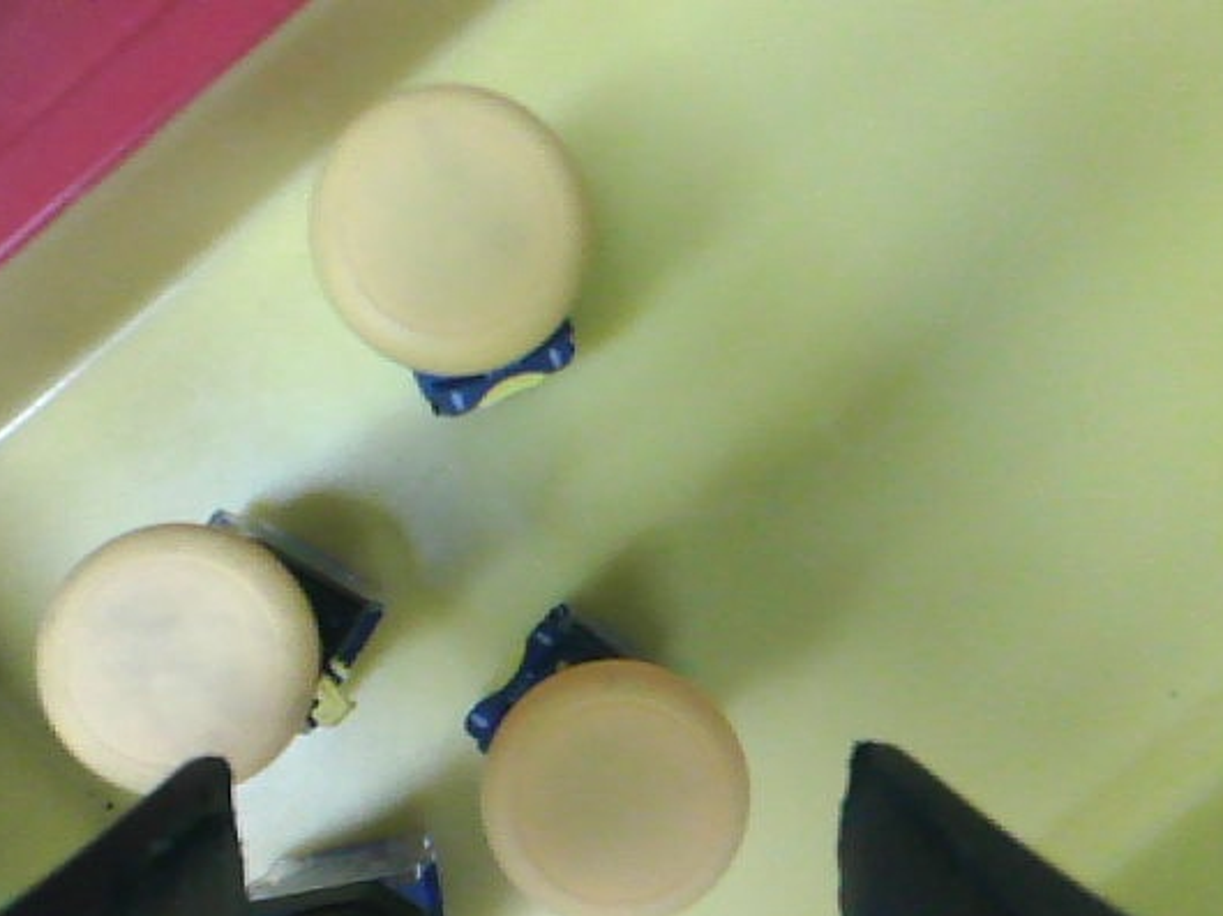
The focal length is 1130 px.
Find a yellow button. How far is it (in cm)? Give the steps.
Position in the image: (448, 201)
Edges: (448, 86), (448, 374)
Apparent size = 374 - 86 = 288 px
Actual size ~ 3.9 cm
Distance = focal length * actual size / apparent size = 1130 * 3.9 / 288 = 15.3 cm
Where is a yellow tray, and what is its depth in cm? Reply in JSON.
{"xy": [905, 444], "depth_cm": 23.2}
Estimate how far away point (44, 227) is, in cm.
19.6
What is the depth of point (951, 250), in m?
0.231
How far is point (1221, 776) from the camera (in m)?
0.237
